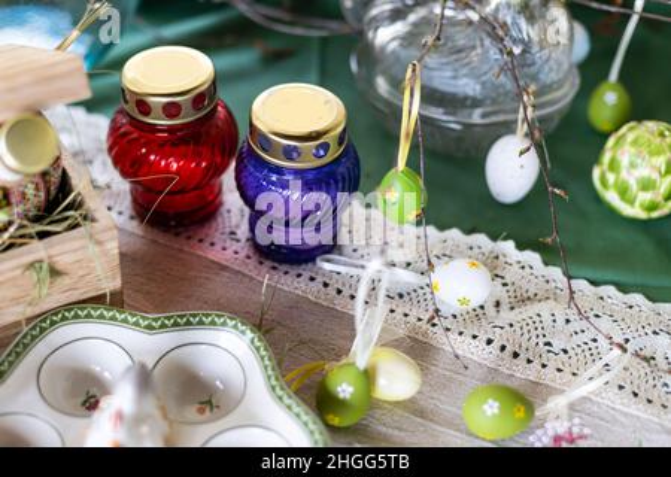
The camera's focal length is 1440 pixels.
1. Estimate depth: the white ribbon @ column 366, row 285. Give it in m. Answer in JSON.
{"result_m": 0.894}
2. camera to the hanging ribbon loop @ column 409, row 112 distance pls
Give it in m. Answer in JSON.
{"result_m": 0.995}
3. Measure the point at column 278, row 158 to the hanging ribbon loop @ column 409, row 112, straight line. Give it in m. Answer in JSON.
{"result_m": 0.113}
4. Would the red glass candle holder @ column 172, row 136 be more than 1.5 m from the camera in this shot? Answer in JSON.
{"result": false}
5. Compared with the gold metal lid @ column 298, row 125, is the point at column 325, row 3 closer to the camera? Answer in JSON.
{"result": false}
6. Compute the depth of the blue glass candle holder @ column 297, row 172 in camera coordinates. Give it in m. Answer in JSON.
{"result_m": 0.941}
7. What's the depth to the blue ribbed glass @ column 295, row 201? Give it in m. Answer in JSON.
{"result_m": 0.955}
